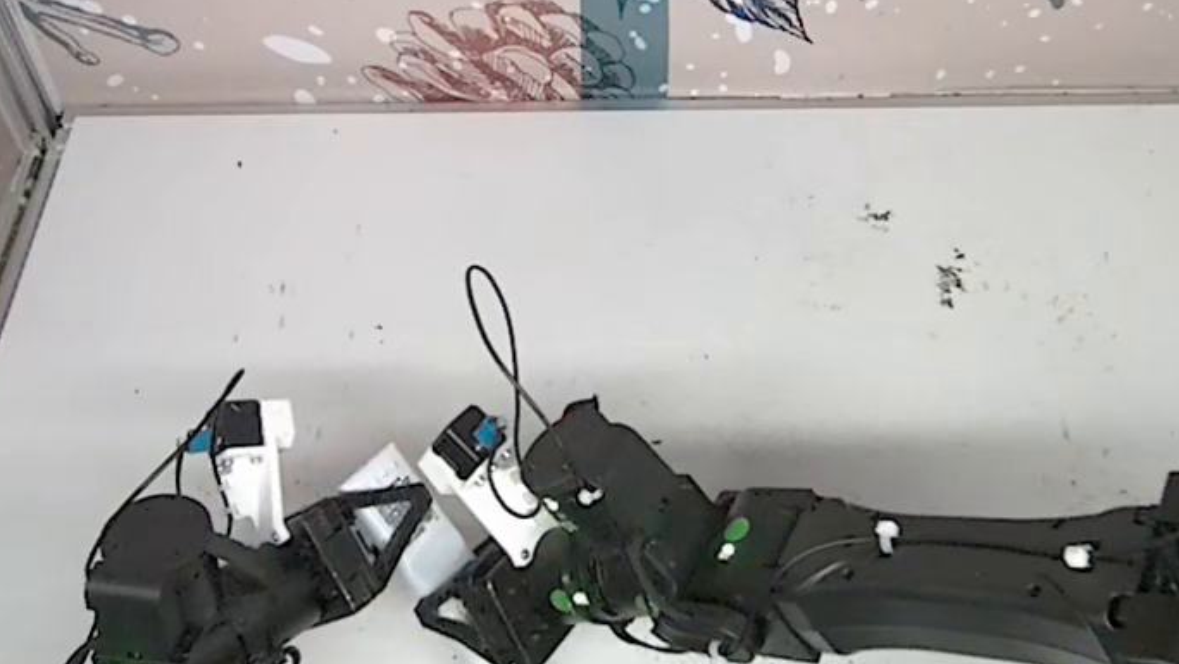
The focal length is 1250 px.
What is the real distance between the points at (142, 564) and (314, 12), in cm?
67.3
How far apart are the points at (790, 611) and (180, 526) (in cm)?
32.3
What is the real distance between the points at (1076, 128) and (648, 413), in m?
0.55
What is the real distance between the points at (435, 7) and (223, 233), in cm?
29.6
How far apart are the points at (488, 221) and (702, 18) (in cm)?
28.9
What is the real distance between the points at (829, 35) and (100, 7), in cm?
71.3
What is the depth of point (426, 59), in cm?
126.1
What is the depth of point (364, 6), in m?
1.22
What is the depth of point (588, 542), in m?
0.68
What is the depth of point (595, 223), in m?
1.16
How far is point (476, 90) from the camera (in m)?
1.29
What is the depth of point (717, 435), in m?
1.02
